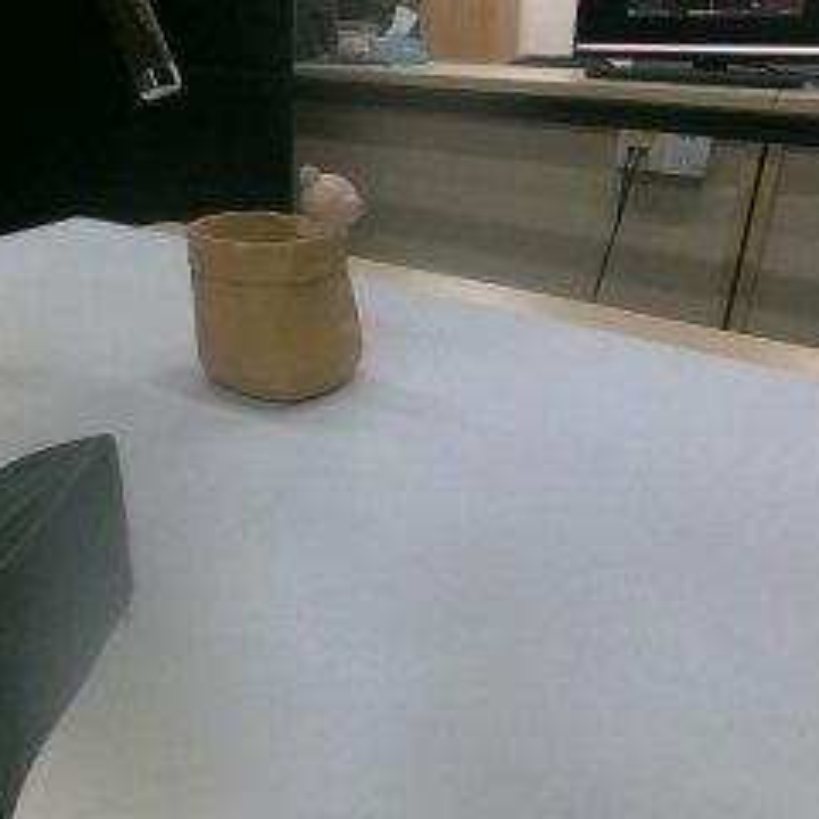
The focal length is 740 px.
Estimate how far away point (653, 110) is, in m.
1.343
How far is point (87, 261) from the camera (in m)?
0.558
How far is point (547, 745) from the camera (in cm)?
19.3
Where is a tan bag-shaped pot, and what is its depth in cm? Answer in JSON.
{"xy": [278, 315], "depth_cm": 34.0}
